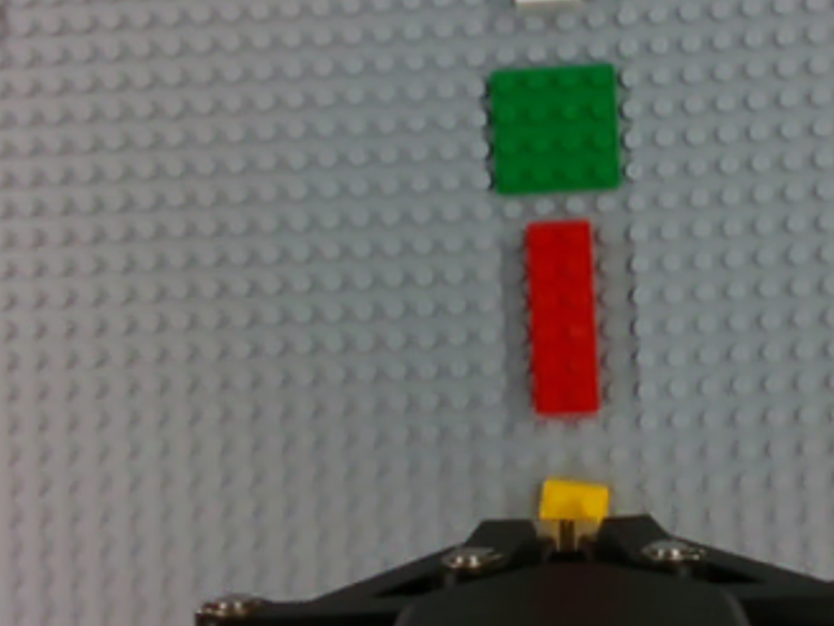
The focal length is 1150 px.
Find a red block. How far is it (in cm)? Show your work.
Position in the image: (558, 240)
Edge pixels: (558, 221), (567, 415)
Apparent size = sqrt((567 - 558)**2 + (415 - 221)**2) = 194 px
Physical size ~ 4.7 cm
Distance from the camera = focal length * physical size / apparent size = 1150 * 4.7 / 194 = 27.9 cm
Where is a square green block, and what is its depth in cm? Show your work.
Position in the image: (553, 103)
Edge pixels: (491, 133), (618, 125)
Apparent size = sqrt((618 - 491)**2 + (133 - 125)**2) = 127 px
Physical size ~ 3.2 cm
Distance from the camera = focal length * physical size / apparent size = 1150 * 3.2 / 127 = 29.0 cm
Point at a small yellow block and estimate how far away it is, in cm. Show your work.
Position in the image: (586, 497)
Edge pixels: (542, 500), (608, 500)
Apparent size = 608 - 542 = 66 px
Physical size ~ 1.7 cm
Distance from the camera = focal length * physical size / apparent size = 1150 * 1.7 / 66 = 29.6 cm
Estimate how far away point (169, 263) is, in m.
0.297
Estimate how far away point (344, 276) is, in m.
0.296
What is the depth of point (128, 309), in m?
0.299
